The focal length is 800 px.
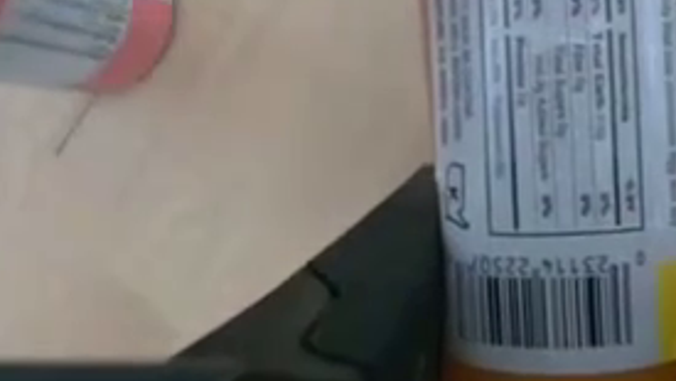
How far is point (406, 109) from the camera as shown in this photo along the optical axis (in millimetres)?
174

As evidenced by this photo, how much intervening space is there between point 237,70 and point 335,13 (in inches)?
1.00

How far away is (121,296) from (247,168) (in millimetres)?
40

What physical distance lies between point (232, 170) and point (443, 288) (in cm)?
10.2

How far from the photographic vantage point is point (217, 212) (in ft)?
0.609

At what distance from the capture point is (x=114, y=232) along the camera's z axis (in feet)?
0.629

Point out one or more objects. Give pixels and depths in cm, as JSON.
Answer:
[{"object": "orange food coloring bottle", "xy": [561, 20], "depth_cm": 7.7}]

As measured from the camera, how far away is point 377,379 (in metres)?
0.068

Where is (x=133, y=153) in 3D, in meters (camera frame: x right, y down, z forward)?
(-0.044, -0.009, 0.190)

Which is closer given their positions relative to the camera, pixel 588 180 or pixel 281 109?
pixel 588 180

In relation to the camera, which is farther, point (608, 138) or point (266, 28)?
point (266, 28)

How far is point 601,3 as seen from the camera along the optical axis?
0.248 feet

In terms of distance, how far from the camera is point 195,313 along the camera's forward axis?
0.616 ft

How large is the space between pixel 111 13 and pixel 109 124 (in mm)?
36

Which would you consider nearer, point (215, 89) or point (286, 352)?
point (286, 352)

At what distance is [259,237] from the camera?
0.183 metres

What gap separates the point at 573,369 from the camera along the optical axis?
0.265 feet

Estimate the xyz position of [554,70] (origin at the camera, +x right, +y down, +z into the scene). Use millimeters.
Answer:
(22, -12, 77)
